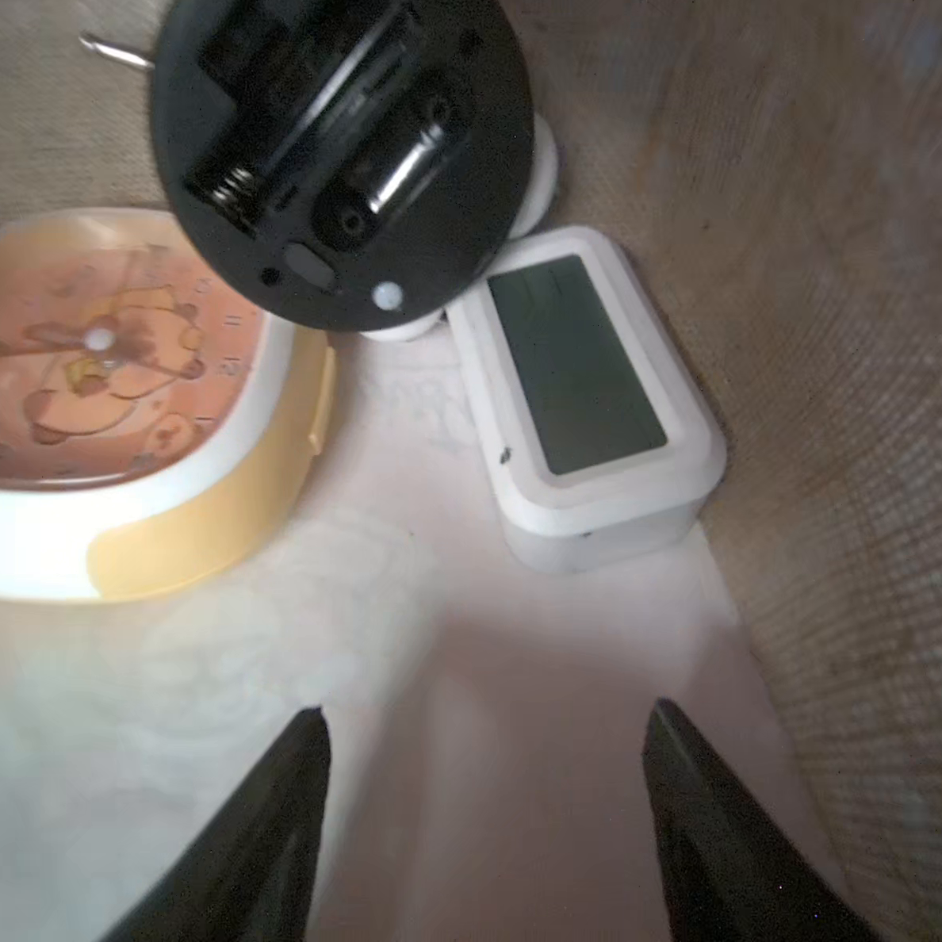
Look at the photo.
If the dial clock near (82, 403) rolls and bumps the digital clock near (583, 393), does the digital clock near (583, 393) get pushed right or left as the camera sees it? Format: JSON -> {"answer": "right"}
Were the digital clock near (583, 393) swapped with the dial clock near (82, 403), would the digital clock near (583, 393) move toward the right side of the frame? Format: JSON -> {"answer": "no"}
